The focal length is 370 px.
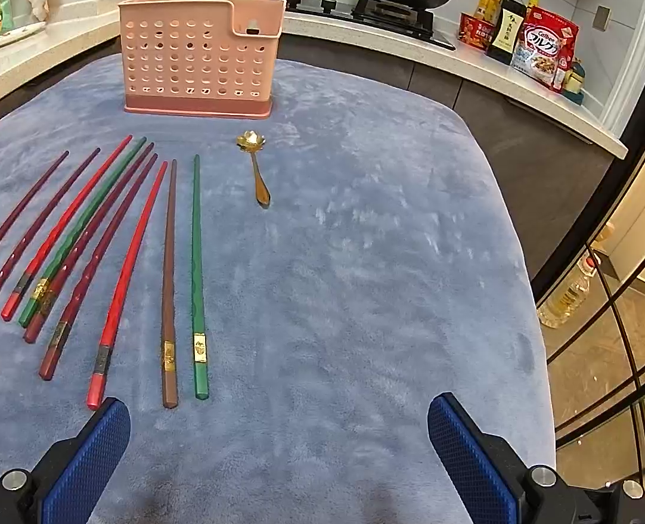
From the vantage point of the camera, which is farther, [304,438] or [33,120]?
[33,120]

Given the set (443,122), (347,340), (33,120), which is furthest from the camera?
(443,122)

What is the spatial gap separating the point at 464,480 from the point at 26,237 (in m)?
0.326

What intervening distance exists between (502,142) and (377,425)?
2.897 ft

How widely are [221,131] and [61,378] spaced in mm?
305

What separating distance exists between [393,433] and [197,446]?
11.1 cm

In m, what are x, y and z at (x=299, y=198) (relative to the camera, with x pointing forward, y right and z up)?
(0.322, -0.019, 0.056)

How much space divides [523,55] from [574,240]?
0.603 metres

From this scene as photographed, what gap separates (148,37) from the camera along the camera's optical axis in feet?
1.067

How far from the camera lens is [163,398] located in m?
0.179

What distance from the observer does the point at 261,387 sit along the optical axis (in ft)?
0.654

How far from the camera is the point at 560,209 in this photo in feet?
3.091

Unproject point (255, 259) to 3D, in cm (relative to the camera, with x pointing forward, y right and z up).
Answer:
(26.3, -4.8, 0.2)

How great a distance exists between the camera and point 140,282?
9.03 inches

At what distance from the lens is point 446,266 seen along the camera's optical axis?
0.301m

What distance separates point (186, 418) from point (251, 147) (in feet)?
0.902

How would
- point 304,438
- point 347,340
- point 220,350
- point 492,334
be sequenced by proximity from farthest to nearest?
point 492,334
point 347,340
point 220,350
point 304,438

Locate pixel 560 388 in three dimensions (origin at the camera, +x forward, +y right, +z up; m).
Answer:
(1.138, 0.927, -0.449)

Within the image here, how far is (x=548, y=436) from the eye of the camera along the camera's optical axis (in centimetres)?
21.4

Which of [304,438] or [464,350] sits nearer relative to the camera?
[304,438]

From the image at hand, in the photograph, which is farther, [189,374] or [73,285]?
[73,285]

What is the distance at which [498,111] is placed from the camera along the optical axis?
79.1 cm

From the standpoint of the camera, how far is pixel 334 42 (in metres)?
0.740
